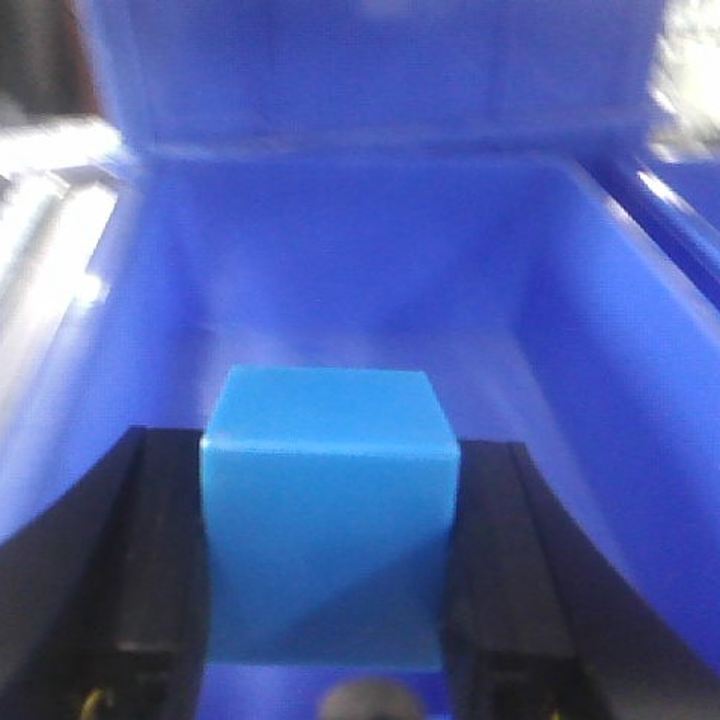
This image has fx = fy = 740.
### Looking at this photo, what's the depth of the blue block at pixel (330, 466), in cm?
Looks like 9.7 cm.

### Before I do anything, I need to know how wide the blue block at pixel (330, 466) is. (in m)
It measures about 0.033 m.

